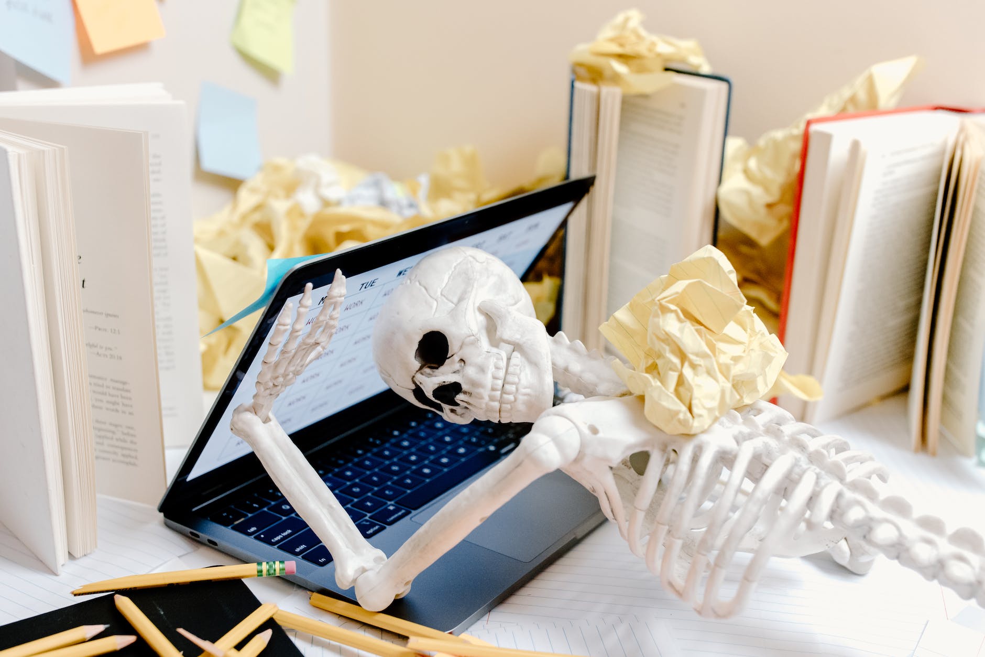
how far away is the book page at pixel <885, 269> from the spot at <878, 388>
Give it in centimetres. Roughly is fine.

approx. 12 centimetres

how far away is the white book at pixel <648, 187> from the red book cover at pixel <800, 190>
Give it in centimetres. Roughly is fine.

approx. 15 centimetres

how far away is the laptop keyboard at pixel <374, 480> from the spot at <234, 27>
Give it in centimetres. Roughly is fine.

approx. 52 centimetres

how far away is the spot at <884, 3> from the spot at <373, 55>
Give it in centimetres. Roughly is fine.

approx. 54 centimetres

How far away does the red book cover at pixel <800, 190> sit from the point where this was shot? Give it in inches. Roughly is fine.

approx. 43 inches

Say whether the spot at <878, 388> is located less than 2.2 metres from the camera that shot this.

yes

